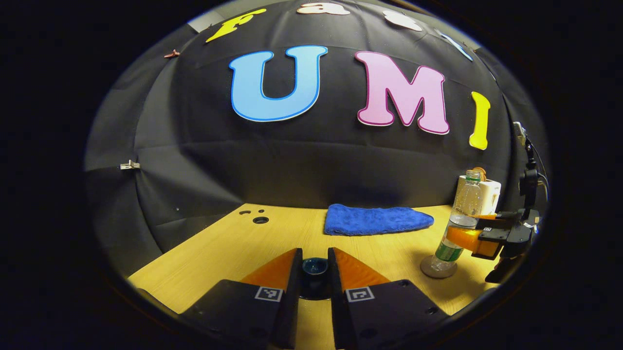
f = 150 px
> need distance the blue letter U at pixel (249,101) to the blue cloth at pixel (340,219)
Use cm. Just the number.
51.3
